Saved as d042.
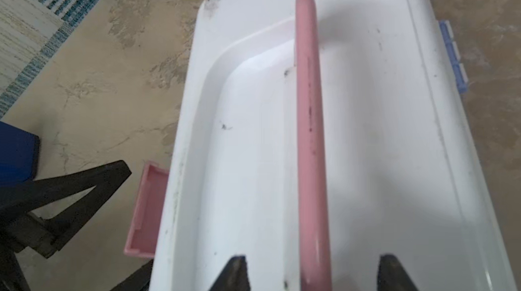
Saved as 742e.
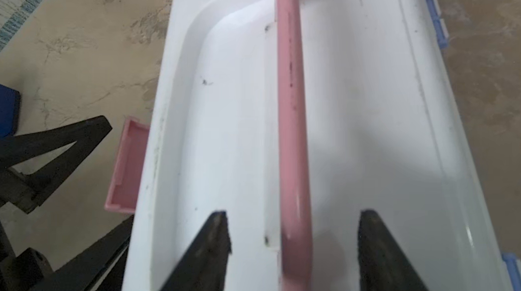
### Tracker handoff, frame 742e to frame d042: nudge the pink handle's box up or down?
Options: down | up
down

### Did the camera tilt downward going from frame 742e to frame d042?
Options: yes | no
no

